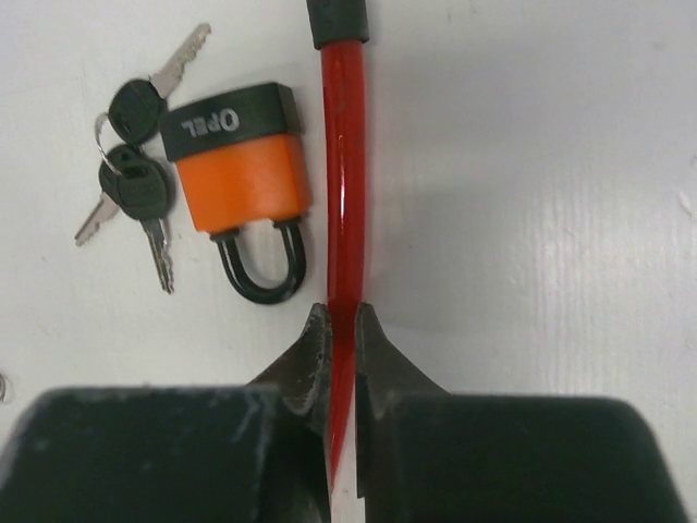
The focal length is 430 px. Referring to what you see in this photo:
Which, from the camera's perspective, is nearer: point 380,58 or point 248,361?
point 380,58

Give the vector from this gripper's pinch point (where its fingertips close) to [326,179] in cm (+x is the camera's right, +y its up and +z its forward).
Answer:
(-0.7, 4.8, 0.0)

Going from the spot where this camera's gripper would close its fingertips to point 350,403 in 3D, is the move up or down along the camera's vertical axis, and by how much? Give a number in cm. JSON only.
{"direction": "down", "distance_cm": 3.1}

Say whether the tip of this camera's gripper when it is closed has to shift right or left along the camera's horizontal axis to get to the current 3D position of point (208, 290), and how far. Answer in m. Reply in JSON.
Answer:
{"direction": "left", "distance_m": 0.056}

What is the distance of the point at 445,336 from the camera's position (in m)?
0.146

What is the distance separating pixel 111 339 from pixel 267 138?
121mm

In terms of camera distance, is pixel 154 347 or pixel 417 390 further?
pixel 154 347

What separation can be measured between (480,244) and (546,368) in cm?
4.6

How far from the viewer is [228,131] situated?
5.27 inches

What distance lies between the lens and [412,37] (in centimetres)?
13.5

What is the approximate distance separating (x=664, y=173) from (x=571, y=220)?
2.8 cm

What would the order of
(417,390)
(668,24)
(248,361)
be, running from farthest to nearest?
1. (248,361)
2. (668,24)
3. (417,390)

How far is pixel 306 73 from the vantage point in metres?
0.146

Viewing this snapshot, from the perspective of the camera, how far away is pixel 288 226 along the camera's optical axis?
14.4cm

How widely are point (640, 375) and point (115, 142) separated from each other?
209 mm

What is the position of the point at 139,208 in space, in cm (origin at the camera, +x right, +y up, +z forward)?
(-8.2, 2.2, 16.4)

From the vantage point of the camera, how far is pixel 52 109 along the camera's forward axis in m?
0.179

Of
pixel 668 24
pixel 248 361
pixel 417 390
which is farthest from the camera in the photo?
pixel 248 361

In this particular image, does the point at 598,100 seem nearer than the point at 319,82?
Yes

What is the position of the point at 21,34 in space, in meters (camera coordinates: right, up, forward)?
(-0.139, 0.097, 0.178)

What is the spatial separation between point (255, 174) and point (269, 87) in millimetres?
27

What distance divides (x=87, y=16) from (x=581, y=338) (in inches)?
8.62

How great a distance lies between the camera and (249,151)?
136 millimetres

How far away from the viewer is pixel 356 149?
0.136 m

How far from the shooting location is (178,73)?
15.9 cm

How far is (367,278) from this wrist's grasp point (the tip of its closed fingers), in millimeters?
15

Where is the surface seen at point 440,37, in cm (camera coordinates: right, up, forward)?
(2.8, 7.1, 13.3)
